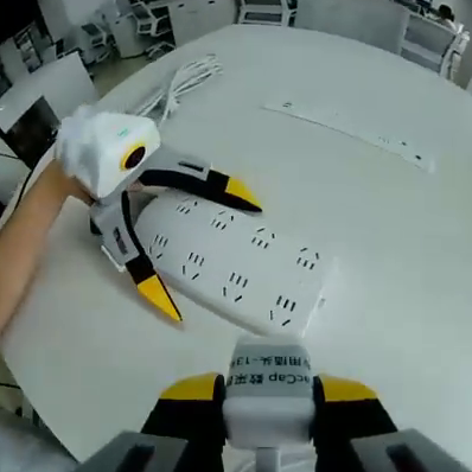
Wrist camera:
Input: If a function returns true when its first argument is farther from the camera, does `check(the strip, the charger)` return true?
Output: Yes.
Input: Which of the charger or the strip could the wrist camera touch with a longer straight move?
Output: The strip.
